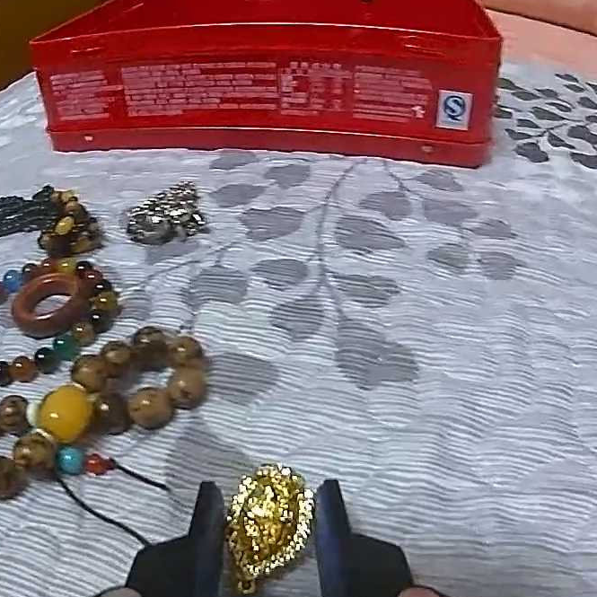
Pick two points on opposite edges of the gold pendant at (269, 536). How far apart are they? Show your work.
Actual span ≈ 2.6 cm
Edge pixels: (269, 464), (269, 575)
Span in pixels = 575 − 464 = 111 px
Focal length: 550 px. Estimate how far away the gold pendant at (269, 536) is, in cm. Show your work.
Distance = focal length × actual span / span in pixels = 550 × 2.6 / 111 = 12.9 cm
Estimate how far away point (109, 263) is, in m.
0.207
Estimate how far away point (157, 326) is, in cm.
18.1
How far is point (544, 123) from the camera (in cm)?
28.9
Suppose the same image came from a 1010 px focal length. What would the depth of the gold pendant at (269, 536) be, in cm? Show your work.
Distance = focal length × actual span / span in pixels = 1010 × 2.6 / 111 = 23.7 cm
